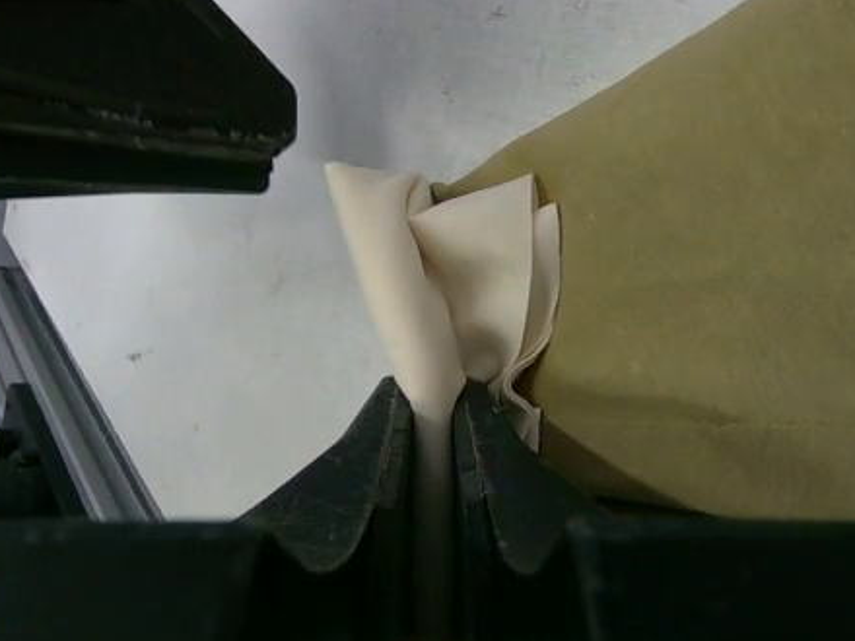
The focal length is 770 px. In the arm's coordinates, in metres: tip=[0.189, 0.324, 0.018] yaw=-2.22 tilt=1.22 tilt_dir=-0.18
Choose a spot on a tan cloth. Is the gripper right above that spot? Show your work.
Tan cloth: at (811, 329)
Going straight down, the gripper lands at: (480, 385)
Offset right in the picture ≈ 0.069 m
Offset up in the picture ≈ 0.008 m
Picture right, in the arm's axes = (cos(yaw), sin(yaw)) = (cos(-2.22), sin(-2.22)) = (-0.605, -0.797)
Picture up, in the arm's axes = (-sin(yaw), cos(yaw)) = (0.797, -0.605)
Move = offset right * picture right + offset up * picture up = 0.069 * (-0.605, -0.797) + 0.008 * (0.797, -0.605) = (-0.035, -0.060) m
Target = tip + move = (0.189, 0.324) + (-0.035, -0.060) = (0.154, 0.264) m
Distance to move = sqrt((-0.035)^2 + (-0.060)^2) = 0.069 m
Lined up (within 0.02 m)? 0.069 >= 0.02, so no
